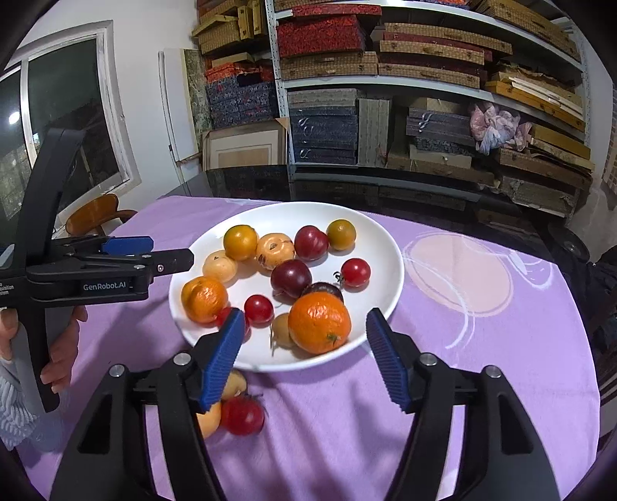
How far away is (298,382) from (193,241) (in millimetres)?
286

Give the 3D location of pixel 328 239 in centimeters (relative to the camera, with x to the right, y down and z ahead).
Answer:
(2.8, -1.7, 28.3)

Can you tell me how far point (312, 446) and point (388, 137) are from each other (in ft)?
4.429

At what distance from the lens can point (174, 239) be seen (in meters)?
0.374

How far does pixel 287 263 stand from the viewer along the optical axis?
230 millimetres

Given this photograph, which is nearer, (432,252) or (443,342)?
(443,342)

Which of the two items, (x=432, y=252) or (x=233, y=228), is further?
(x=432, y=252)

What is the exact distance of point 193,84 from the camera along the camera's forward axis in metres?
1.212

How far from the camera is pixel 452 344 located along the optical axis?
180 mm

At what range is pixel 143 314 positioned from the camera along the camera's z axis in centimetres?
24.5

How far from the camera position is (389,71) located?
0.853 meters

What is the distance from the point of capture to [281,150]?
1267 mm

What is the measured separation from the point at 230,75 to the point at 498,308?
178.7cm

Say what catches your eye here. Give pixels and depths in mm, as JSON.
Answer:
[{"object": "yellow-orange fruit", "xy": [240, 243], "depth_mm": 251}, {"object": "mandarin", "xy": [319, 322], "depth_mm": 164}, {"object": "red tomato", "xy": [242, 415], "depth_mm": 134}, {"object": "white plate", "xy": [386, 247], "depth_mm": 256}]

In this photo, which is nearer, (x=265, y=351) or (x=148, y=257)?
(x=148, y=257)

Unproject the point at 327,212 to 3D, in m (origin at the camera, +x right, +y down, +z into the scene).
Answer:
(0.032, -0.058, 0.332)

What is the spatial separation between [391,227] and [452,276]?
126 mm

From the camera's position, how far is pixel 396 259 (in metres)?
0.233
